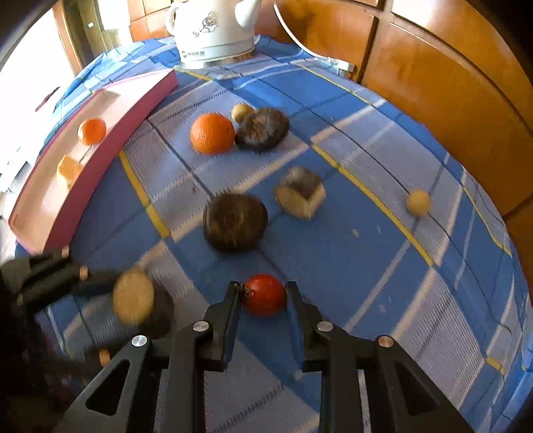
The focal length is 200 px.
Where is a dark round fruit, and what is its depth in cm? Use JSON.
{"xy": [236, 220], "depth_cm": 12.6}
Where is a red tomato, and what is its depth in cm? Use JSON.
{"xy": [263, 290], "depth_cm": 10.7}
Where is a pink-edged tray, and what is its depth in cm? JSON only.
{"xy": [119, 106], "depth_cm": 22.0}
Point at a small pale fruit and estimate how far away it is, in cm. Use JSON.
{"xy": [419, 200], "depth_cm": 14.6}
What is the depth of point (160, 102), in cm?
21.5
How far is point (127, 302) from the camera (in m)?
0.099
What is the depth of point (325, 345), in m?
0.069
